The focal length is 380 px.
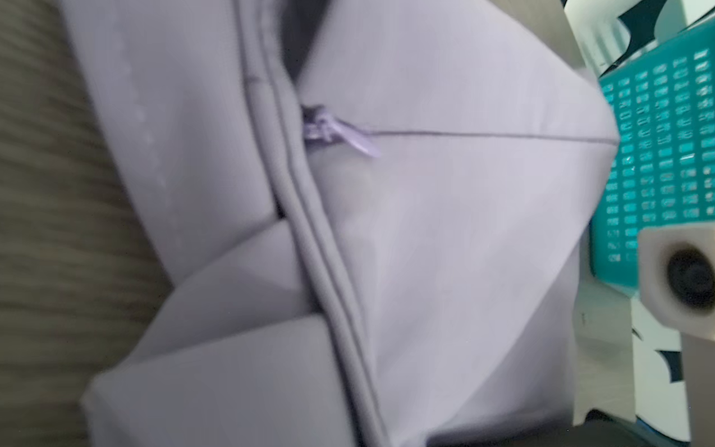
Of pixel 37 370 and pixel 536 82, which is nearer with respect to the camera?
pixel 37 370

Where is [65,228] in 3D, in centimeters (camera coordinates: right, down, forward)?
(-4.9, 0.1, 5.8)

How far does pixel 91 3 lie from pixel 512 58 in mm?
97

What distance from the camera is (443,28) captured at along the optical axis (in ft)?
0.29

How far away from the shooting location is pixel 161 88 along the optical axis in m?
0.06

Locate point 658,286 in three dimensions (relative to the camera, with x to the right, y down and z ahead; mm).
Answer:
(97, 19, 133)

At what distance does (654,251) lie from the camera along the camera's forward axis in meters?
0.14

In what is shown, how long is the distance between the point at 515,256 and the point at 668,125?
34.6 cm

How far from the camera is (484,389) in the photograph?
0.12 m

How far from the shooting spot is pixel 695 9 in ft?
1.41

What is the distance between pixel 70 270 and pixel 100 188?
0.01 metres

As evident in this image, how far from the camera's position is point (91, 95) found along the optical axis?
0.06m

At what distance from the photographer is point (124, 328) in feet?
0.21

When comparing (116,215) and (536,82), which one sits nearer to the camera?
(116,215)

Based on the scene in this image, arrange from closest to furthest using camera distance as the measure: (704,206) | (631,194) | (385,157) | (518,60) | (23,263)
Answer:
1. (23,263)
2. (385,157)
3. (518,60)
4. (704,206)
5. (631,194)

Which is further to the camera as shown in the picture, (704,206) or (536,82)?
(704,206)

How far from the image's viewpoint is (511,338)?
0.12 metres

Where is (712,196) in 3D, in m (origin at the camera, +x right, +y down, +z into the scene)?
(0.277, -0.019, 0.330)

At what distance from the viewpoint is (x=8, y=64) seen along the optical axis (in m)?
0.05

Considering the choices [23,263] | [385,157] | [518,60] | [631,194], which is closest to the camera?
[23,263]

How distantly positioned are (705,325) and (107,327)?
0.15 metres

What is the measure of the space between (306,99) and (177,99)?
0.02 m

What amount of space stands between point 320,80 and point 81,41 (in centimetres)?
4.1
